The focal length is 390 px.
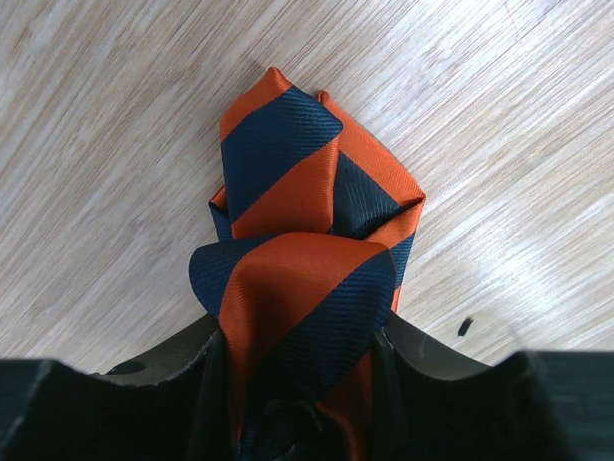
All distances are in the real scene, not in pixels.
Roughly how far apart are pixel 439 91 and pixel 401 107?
0.039 ft

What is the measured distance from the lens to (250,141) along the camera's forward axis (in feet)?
0.364

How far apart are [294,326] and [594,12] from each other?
0.117 m

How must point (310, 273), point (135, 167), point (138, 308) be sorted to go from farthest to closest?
point (138, 308), point (135, 167), point (310, 273)

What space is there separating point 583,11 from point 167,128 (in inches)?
4.75

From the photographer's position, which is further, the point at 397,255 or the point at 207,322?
the point at 397,255

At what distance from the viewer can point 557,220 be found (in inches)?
5.69

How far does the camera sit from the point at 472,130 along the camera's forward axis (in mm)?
123

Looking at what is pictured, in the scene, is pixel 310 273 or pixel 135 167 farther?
pixel 135 167

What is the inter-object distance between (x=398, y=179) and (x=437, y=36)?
0.042 meters

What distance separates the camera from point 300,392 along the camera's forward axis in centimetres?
10.1

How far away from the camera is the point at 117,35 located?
102mm

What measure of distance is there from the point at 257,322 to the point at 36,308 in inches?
4.28

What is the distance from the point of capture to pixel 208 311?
102 mm

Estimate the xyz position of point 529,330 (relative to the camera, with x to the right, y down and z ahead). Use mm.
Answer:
(102, 46, 179)

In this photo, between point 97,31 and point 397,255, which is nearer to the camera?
point 97,31

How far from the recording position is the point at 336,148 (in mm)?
110

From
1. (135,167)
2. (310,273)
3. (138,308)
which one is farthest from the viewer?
(138,308)

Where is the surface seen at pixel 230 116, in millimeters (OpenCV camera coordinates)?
(-22, -32, 112)

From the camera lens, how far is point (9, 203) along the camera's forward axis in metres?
0.126

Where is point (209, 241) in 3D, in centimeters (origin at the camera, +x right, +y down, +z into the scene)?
(-3.4, 0.4, 14.0)

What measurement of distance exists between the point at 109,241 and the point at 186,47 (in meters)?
0.072

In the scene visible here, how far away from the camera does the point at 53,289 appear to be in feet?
0.483
